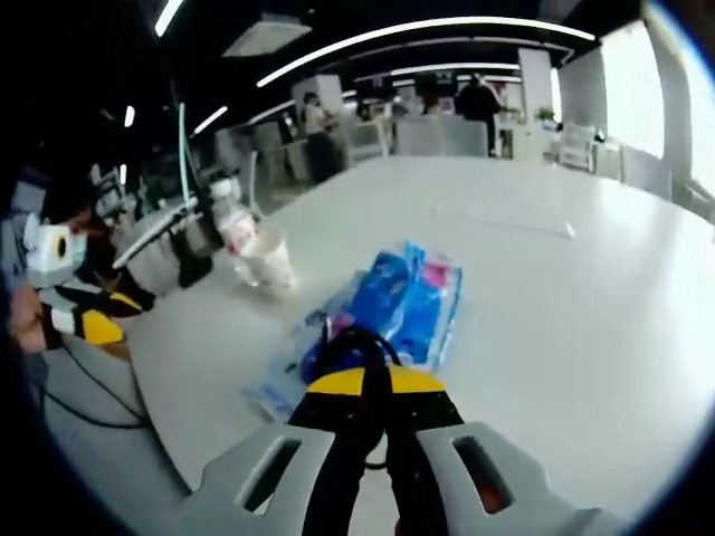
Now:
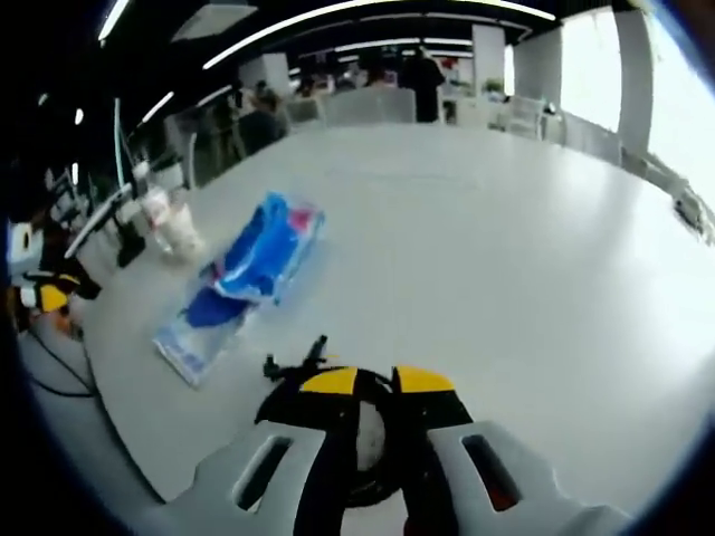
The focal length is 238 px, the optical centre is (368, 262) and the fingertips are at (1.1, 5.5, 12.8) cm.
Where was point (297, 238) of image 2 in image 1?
[438, 296]
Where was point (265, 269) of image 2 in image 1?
[413, 332]
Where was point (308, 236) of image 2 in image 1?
[452, 295]
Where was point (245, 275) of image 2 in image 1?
[395, 338]
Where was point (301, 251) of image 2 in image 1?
[448, 313]
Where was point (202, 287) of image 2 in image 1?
[317, 340]
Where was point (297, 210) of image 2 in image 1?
[432, 263]
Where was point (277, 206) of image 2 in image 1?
[417, 258]
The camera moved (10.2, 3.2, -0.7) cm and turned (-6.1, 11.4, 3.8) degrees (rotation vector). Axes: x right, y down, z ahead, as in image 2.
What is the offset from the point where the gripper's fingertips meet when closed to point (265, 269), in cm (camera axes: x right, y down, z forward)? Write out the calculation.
Match in image 1: (413, 332)
Lens distortion: too large to triangulate
Depth by eye ≈ 21.5 cm
Right of the camera ≈ -10.0 cm
Down from the camera ≈ 0.7 cm
Offset = (right, down, depth) − fingertips = (-10.0, 0.7, 21.5) − (1.1, 5.5, 12.8) = (-11.1, -4.8, 8.7) cm
Between the fingers? no
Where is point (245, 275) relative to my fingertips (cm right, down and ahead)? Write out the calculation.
Match in image 1: (395, 338)
Lens distortion: too large to triangulate
Depth by eye ≈ 20.0 cm
Right of the camera ≈ -11.5 cm
Down from the camera ≈ 1.2 cm
Offset = (right, down, depth) − fingertips = (-11.5, 1.2, 20.0) − (1.1, 5.5, 12.8) = (-12.6, -4.3, 7.2) cm
Between the fingers? no
